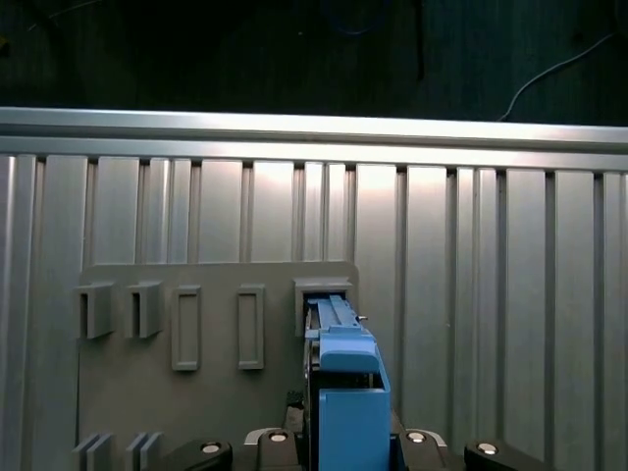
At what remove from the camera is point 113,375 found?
0.931 feet

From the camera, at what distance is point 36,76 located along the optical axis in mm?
1092

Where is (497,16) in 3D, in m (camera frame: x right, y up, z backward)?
(0.536, 0.658, -1.127)

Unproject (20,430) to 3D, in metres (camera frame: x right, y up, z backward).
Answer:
(-0.219, -0.141, -0.286)

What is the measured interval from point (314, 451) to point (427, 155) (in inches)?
9.69

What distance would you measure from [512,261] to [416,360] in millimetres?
108

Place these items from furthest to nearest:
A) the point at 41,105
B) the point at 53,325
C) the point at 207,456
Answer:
the point at 41,105 → the point at 53,325 → the point at 207,456

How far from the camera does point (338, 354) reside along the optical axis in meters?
0.110

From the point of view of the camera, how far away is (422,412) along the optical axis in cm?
29.6

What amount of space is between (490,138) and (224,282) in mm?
232

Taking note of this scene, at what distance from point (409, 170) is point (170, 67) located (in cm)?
103.5

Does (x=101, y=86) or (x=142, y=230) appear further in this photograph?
(x=101, y=86)

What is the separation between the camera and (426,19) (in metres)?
1.120

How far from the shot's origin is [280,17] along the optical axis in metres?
1.115

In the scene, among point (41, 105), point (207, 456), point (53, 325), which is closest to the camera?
point (207, 456)

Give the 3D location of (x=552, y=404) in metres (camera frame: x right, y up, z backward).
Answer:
(0.185, -0.128, -0.298)

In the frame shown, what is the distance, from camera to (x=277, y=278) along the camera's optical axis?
289mm

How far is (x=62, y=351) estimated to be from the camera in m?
0.288

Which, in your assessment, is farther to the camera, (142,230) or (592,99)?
(592,99)

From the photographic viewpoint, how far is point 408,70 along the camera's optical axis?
1113 millimetres

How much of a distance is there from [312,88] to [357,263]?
924 mm

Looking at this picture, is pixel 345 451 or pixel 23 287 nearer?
pixel 345 451

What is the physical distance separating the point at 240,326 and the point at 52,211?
0.552ft
